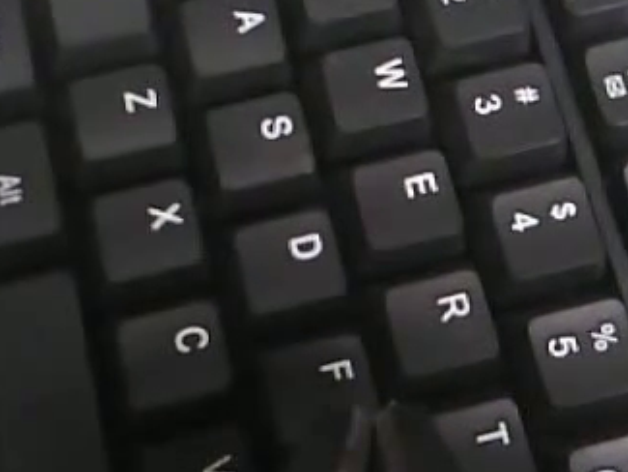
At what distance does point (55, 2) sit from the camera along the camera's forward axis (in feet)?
0.494

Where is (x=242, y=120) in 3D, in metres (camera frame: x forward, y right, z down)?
(0.144, -0.011, -0.017)

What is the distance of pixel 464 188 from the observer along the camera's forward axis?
144 mm

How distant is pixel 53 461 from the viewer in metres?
0.133

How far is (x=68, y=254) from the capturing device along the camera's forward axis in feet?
0.463

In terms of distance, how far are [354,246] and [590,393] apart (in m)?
0.040

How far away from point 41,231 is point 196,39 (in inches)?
1.46

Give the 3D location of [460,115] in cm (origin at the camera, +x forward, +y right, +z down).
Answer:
(14.4, 2.2, -1.8)

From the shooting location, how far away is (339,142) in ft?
0.471

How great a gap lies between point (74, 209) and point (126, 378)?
0.027 m

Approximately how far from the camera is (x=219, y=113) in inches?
5.69

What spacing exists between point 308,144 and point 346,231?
0.047 feet

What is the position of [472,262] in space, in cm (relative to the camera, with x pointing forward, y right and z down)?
(14.0, 2.4, 0.4)

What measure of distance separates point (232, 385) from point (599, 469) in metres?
0.052

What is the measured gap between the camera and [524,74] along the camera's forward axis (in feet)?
0.475

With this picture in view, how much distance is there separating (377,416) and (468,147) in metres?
0.049

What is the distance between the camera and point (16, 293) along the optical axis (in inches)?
5.49

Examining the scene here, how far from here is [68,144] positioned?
146 millimetres
